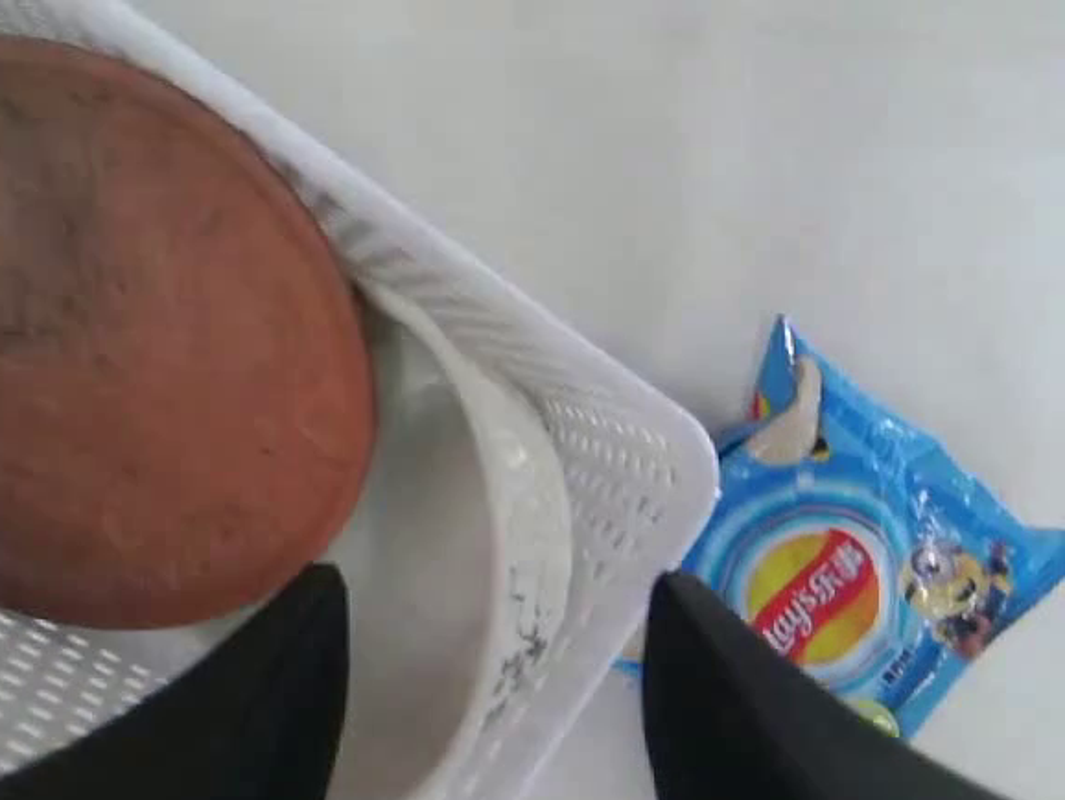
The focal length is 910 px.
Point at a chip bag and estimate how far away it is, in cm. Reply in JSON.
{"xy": [866, 553], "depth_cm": 26.9}
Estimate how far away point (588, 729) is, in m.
0.296
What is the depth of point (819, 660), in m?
0.271
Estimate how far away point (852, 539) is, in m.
0.268
